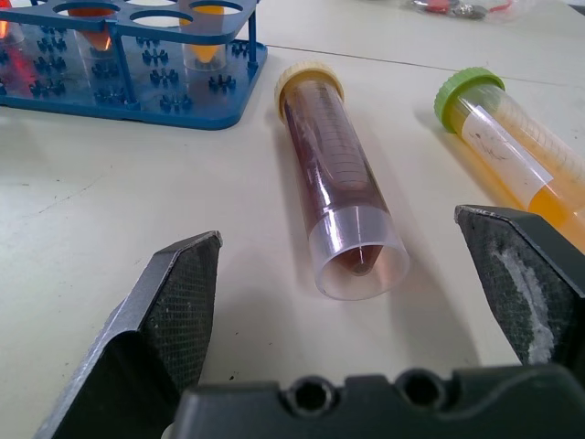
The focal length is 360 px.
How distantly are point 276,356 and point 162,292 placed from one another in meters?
0.043

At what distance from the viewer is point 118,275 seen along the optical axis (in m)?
0.113

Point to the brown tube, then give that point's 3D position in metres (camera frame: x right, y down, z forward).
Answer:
(334, 175), at (0.015, -0.015, 0.121)

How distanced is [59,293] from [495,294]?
0.118 metres

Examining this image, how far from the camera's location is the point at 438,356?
0.327 ft

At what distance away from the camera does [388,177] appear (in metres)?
0.165

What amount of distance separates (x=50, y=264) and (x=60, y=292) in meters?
0.012

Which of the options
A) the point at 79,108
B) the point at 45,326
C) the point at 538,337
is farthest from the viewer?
the point at 79,108

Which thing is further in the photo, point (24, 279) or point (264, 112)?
point (264, 112)

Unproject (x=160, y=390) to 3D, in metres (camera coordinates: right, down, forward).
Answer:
(-0.024, 0.032, 0.067)

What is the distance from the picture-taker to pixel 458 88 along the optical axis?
182mm

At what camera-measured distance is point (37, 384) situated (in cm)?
8.8

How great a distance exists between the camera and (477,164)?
0.180 metres

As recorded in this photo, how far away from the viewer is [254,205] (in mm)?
142

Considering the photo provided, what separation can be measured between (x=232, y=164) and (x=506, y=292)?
11.7 cm

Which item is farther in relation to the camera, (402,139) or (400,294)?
(402,139)

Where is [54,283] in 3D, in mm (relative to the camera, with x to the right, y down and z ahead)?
(-71, 19, 109)

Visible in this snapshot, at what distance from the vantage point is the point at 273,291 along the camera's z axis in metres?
0.112
